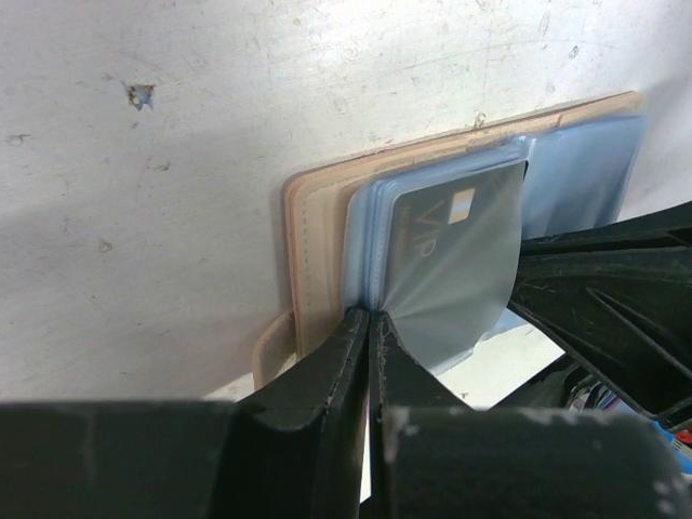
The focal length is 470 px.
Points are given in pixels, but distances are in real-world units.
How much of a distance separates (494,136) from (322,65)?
6.7 centimetres

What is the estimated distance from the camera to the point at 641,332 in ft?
0.50

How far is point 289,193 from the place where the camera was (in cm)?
11.6

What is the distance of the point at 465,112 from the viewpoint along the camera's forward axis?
135 mm

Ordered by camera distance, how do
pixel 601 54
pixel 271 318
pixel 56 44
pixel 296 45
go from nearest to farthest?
1. pixel 56 44
2. pixel 296 45
3. pixel 271 318
4. pixel 601 54

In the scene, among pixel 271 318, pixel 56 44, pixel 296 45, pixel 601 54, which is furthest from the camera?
pixel 601 54

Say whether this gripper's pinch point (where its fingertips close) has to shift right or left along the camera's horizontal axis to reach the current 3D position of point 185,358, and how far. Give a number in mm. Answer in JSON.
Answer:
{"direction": "left", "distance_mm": 49}

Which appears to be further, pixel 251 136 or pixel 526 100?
pixel 526 100

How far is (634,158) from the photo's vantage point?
192mm

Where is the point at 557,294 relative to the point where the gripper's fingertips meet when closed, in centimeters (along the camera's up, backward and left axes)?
(0.6, -1.5, -6.9)

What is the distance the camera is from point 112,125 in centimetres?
8.8

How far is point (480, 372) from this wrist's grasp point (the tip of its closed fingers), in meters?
0.12

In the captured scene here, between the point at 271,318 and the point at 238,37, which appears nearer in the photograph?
the point at 238,37

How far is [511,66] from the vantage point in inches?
5.31

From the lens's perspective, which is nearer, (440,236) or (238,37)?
(238,37)

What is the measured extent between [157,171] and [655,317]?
0.16m

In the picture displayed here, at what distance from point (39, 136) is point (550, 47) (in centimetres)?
13.6

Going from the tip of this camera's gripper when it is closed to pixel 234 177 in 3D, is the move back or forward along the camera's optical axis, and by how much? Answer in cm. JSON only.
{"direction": "back", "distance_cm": 4.3}

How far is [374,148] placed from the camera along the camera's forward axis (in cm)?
12.3

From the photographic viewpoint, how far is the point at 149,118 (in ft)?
0.30

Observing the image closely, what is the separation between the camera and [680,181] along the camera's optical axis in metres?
0.26

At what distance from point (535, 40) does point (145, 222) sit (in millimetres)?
118

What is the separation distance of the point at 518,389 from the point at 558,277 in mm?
156

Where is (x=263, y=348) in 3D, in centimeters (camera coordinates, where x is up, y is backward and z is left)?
(-2.6, -13.8, 2.4)

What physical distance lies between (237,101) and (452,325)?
110 mm

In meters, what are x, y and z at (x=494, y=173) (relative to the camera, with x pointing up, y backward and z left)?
(0.027, -0.144, -0.047)

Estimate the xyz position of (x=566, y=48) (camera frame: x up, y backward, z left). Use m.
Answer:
(0.067, -0.144, -0.070)
